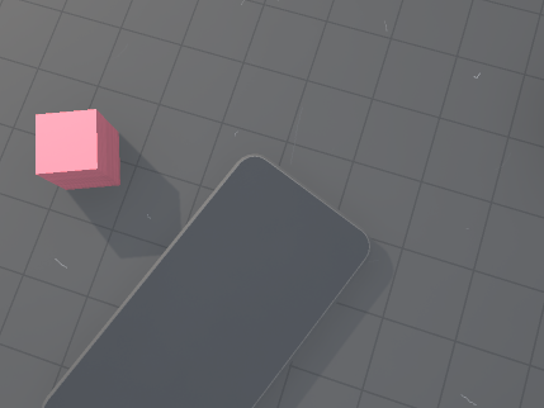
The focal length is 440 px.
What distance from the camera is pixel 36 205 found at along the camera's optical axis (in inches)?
8.36

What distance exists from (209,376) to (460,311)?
11.7 cm

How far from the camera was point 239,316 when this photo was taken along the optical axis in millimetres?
191

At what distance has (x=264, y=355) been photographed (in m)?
0.187

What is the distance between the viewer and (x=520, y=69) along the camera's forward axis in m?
0.223

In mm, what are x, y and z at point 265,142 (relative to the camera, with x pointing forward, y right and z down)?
(217, -3, -30)

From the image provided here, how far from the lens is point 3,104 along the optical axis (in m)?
0.224

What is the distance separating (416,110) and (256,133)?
0.259ft

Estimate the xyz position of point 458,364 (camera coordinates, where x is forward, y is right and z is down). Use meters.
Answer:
(0.193, 0.084, 0.072)

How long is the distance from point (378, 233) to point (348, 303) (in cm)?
3.6

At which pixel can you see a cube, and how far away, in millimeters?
(76, 150), 189 millimeters

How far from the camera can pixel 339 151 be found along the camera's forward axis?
0.216 metres

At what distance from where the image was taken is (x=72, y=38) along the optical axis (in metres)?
0.231

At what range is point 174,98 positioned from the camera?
22.3 centimetres

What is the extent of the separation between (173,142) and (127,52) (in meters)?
0.055
